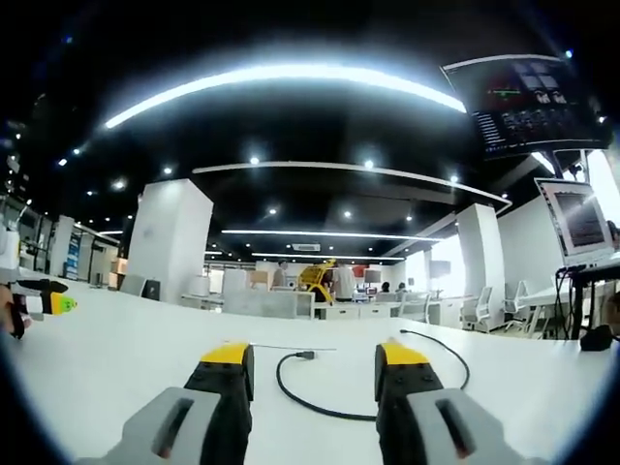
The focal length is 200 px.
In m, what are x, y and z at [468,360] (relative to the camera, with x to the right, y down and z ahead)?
(0.295, 0.217, 0.259)

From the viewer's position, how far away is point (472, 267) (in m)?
3.10

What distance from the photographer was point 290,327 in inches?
30.43

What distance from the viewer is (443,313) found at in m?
2.25

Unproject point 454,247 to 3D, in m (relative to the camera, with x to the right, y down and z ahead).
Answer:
(4.152, 0.030, 4.969)

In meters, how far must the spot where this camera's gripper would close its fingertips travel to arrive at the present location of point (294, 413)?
0.14

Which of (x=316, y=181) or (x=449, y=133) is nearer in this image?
(x=449, y=133)

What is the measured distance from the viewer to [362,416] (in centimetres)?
15.9

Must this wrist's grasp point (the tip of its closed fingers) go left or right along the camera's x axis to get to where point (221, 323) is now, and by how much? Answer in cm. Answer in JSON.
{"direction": "left", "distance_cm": 37.6}

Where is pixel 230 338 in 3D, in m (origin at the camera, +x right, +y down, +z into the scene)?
(-0.232, 0.259, 0.504)

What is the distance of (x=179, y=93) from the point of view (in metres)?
1.21

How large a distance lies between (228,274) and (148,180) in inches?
112.48

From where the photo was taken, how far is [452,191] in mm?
3124

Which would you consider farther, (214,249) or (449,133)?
(214,249)

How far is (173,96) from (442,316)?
4014 mm

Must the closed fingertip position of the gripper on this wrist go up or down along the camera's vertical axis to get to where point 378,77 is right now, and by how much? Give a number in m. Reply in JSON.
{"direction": "up", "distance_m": 1.402}

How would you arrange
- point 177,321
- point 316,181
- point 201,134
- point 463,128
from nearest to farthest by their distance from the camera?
1. point 177,321
2. point 463,128
3. point 201,134
4. point 316,181

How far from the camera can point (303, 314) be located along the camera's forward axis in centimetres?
226.6

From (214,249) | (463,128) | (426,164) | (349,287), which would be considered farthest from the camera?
(214,249)

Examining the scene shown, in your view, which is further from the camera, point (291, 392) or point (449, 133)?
point (449, 133)

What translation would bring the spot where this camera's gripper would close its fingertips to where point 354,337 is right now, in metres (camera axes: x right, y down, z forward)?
(0.121, 0.235, 0.474)

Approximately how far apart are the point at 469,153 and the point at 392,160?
4.195 feet

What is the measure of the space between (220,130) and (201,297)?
87.46 inches

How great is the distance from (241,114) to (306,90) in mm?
857

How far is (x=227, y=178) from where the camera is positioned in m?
3.32

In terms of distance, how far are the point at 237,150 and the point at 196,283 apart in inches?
78.20

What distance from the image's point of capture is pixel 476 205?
2964 mm
